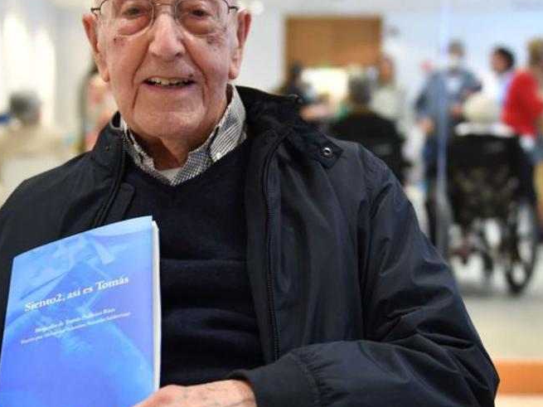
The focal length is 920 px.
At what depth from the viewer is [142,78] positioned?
1337 mm

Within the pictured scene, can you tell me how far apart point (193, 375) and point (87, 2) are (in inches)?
124

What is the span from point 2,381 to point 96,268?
0.58 feet

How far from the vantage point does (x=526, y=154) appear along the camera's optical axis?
15.9ft

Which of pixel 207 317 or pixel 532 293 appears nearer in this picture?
pixel 207 317

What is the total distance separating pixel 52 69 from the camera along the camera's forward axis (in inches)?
174

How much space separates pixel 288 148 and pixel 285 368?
0.41 metres

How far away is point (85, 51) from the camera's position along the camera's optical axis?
4324mm

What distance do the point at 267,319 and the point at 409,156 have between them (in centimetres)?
363

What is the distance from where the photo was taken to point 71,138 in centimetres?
439

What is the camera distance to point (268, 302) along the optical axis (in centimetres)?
123

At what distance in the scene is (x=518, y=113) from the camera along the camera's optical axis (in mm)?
4825

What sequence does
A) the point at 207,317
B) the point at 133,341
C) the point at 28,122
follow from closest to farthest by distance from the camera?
1. the point at 133,341
2. the point at 207,317
3. the point at 28,122

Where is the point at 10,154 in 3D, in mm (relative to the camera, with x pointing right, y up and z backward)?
(-1282, 240, -4473)

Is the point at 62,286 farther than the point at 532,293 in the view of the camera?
No

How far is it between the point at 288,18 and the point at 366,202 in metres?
3.22

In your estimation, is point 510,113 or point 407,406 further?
point 510,113

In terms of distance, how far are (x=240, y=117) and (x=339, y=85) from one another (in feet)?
10.5

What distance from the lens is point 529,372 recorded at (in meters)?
3.50

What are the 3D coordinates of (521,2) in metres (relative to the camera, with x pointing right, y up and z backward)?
(1.25, 1.01, -4.63)

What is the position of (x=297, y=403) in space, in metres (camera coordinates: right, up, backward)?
(0.03, -0.23, -1.06)

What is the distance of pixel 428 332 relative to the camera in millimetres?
1191

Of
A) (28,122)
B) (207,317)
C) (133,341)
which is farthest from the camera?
(28,122)
